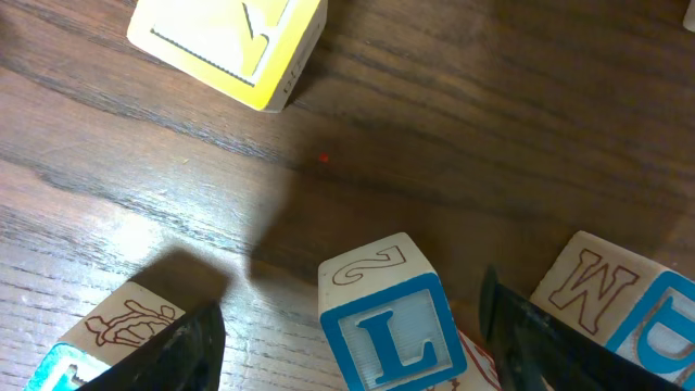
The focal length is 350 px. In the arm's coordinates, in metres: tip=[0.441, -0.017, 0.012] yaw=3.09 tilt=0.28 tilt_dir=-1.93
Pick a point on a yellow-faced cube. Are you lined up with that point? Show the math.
Yellow-faced cube: pixel (240, 42)
Where the gripper would land: (343, 323)
Gap right in the picture ≈ -0.023 m
Gap up in the picture ≈ 0.068 m
Picture right, in the arm's axes = (cos(yaw), sin(yaw)) = (cos(3.09), sin(3.09)) = (-0.999, 0.052)
Picture up, in the arm's axes = (-sin(yaw), cos(yaw)) = (-0.052, -0.999)
Move = gap right × picture right + gap up × picture up = -0.023 × (-0.999, 0.052) + 0.068 × (-0.052, -0.999) = (0.019, -0.069) m
Goal = tip + move = (0.441, -0.017) + (0.019, -0.069) = (0.460, -0.086) m
Length of the move = √(0.019² + (-0.069)²) = 0.072 m
Lined up (within 0.02 m)? 0.072 ≥ 0.02, so no
